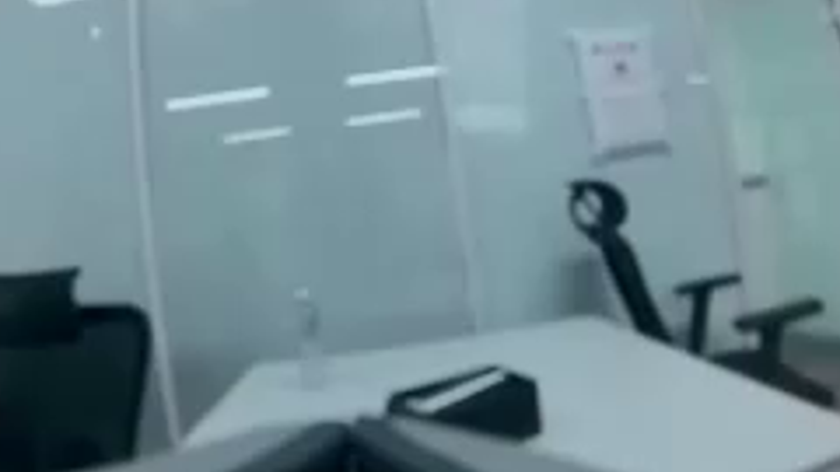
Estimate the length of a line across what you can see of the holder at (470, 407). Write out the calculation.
Actual span ≈ 19.7 cm
Edge pixels: (415, 385), (539, 409)
Apparent span = √((539 − 415)² + (409 − 385)²) = 126 px
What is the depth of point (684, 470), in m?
0.540
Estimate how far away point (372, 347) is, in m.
1.720
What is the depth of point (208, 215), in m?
1.782
